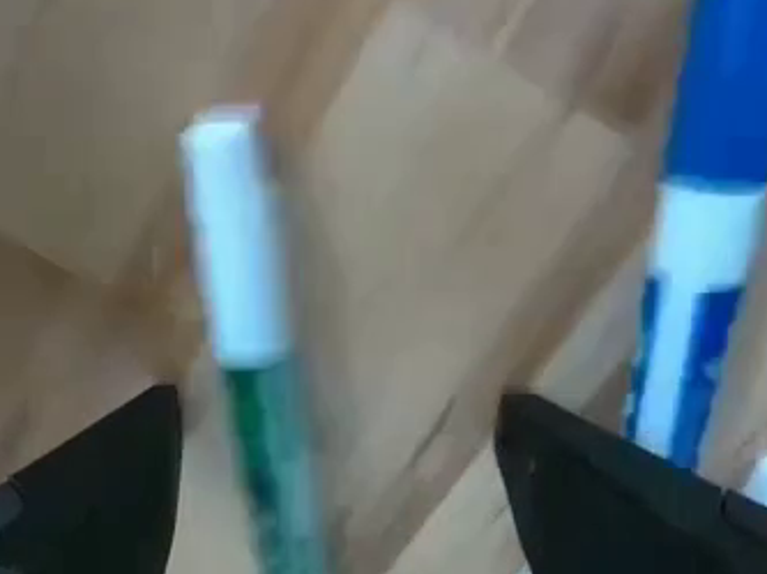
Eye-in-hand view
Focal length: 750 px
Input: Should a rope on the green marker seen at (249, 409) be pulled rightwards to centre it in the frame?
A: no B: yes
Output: B: yes
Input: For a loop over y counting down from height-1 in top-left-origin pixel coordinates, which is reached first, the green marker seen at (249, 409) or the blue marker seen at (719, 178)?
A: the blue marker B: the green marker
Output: B: the green marker
